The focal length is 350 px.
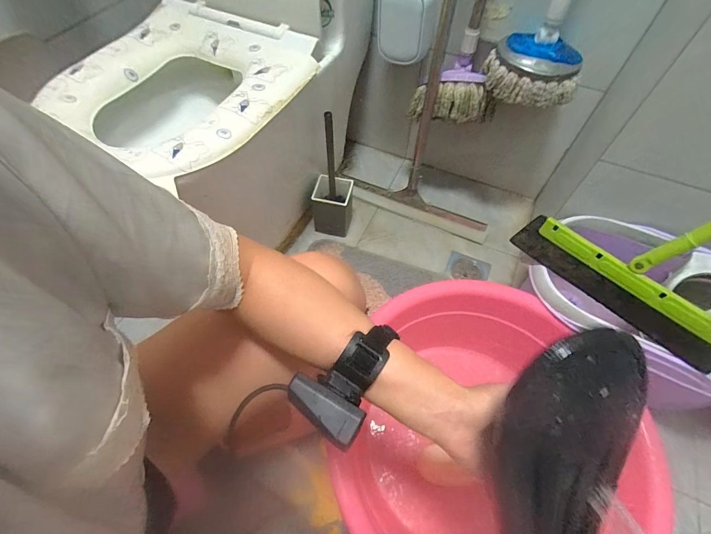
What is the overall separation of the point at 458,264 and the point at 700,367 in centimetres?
49.1

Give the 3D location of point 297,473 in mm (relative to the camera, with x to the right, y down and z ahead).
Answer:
(-106, 378, 640)

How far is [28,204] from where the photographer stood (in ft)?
0.511

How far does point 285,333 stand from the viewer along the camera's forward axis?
306 millimetres

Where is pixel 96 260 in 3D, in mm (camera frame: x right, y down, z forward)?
(-141, -4, 191)

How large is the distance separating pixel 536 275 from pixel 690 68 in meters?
0.362

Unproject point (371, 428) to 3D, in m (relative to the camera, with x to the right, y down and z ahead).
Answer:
(0.031, 0.314, 0.681)

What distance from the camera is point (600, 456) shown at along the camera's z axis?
10.82 inches

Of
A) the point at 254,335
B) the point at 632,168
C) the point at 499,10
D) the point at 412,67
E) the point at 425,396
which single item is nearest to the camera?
the point at 425,396

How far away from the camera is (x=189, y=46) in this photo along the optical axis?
704 millimetres

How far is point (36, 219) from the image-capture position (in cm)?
16.1

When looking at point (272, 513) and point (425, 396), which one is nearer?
point (425, 396)

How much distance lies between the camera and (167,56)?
0.676m

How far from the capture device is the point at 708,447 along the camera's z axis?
682 millimetres

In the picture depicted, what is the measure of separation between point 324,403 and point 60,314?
19.0 cm

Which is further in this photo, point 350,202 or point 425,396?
point 350,202

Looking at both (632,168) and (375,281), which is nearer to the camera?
(632,168)

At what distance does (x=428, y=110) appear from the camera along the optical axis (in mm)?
797

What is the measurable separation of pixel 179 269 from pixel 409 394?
0.666 ft

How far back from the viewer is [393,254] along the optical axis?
36.68 inches

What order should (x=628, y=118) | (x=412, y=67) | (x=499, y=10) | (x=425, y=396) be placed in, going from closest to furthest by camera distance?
1. (x=425, y=396)
2. (x=628, y=118)
3. (x=499, y=10)
4. (x=412, y=67)

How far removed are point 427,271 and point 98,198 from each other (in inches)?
30.64

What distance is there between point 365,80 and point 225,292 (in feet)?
2.454
